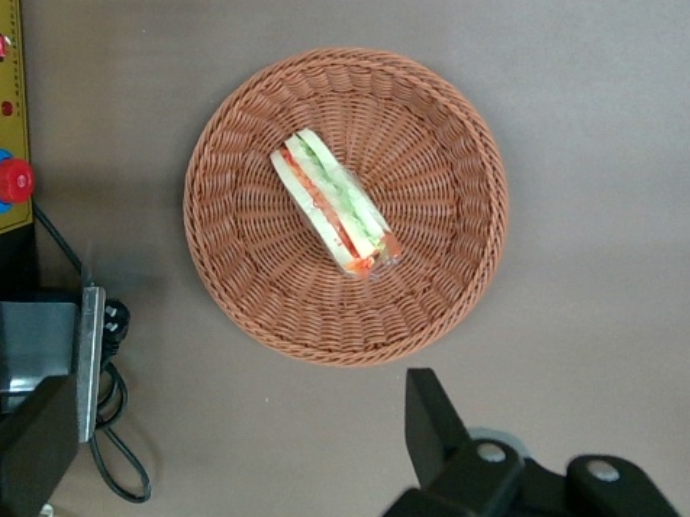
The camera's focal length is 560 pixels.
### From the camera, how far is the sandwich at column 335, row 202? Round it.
Roughly 47 cm from the viewpoint.

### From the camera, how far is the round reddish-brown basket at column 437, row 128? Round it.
Roughly 53 cm from the viewpoint.

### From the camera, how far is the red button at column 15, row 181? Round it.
Roughly 51 cm from the viewpoint.

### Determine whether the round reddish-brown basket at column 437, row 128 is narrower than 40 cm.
Yes

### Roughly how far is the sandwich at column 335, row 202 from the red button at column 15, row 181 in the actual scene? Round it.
Around 29 cm, point to point.

